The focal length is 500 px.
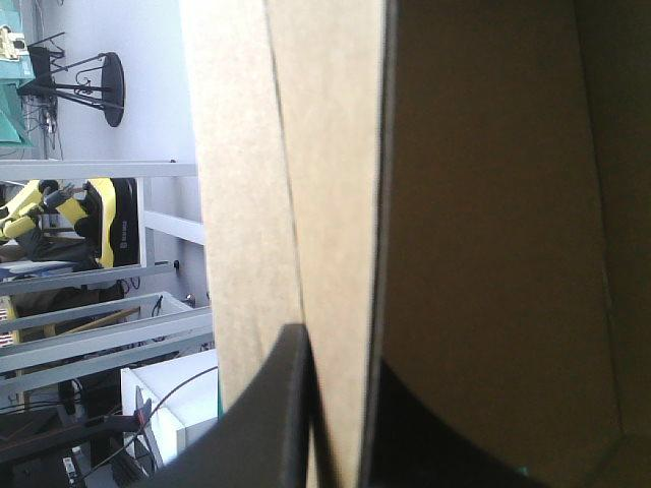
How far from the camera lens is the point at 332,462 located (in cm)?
8.5

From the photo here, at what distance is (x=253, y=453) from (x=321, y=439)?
27mm

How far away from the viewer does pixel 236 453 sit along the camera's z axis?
6.5 cm

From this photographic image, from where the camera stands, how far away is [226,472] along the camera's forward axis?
0.06 metres

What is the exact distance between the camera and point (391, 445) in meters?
0.07

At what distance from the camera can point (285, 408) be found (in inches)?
3.05

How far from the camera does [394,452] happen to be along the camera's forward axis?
65mm

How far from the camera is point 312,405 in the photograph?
9.0 cm

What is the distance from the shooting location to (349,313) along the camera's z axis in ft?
0.26

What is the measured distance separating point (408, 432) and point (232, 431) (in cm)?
2.5

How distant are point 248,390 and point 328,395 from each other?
14 millimetres

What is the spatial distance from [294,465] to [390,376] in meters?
0.03

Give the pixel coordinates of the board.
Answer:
[489,254]

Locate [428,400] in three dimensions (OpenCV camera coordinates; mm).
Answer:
(38, 64, 180)

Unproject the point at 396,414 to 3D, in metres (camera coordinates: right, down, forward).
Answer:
(0.011, 0.029, 0.076)
